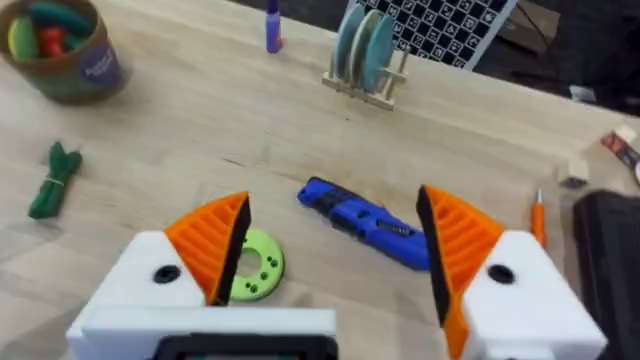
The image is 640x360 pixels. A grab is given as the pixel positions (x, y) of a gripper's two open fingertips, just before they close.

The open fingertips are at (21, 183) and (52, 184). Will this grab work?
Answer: No

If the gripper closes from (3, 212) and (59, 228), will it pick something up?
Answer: No

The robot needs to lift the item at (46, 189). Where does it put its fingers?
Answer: [[37, 178], [83, 186]]

